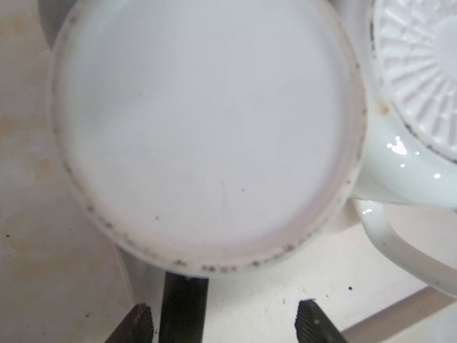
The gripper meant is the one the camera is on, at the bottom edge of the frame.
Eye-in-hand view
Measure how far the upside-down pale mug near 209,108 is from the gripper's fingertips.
74mm

